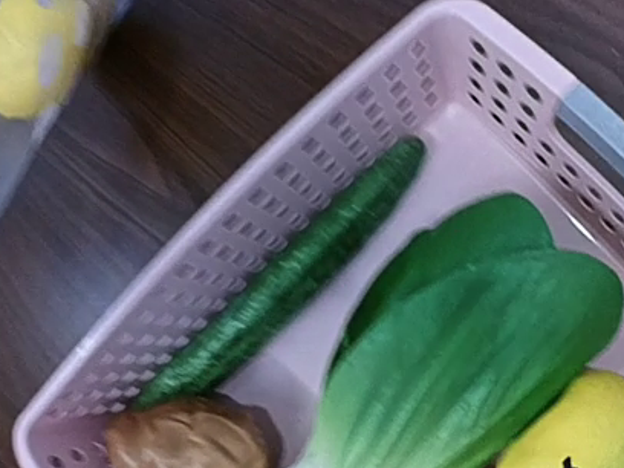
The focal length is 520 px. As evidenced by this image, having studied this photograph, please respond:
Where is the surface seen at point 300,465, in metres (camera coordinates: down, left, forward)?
(0.099, 0.007, 0.208)

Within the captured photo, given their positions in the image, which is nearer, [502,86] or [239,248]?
[502,86]

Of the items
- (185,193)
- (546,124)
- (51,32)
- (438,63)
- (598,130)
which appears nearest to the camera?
(598,130)

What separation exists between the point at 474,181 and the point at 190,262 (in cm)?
14.2

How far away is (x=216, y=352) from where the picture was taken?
0.806 ft

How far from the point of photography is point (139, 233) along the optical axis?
12.12 inches

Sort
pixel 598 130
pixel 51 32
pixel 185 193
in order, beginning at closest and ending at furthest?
pixel 598 130, pixel 51 32, pixel 185 193

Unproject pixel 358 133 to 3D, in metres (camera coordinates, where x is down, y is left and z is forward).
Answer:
(-0.043, -0.020, 0.221)

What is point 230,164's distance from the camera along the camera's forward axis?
29.6 cm

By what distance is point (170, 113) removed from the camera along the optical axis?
1.036 feet

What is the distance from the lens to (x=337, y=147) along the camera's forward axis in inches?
8.62

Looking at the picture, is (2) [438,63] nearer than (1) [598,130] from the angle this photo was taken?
No

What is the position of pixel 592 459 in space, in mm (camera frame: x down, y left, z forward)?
(83, -99, 155)

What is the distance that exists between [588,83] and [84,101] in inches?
12.89

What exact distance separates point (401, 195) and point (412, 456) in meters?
0.123

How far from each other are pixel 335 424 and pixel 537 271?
98 mm

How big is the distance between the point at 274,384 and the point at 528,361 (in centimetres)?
13.6

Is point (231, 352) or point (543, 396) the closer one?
point (543, 396)

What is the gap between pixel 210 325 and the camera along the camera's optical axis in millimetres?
252

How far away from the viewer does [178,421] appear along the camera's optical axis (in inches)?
8.74

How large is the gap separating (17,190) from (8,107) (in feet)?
0.351

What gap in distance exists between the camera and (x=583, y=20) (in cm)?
24.7

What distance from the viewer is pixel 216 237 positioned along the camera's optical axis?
21.1cm
